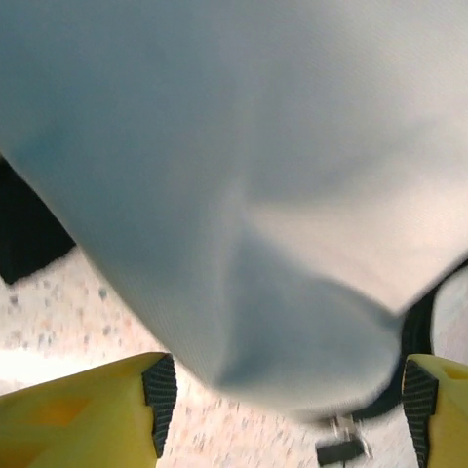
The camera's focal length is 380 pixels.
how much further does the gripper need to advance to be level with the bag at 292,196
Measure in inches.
2.0
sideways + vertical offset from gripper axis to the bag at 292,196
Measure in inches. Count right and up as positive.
(0.1, 1.1)
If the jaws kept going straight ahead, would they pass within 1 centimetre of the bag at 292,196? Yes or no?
No.
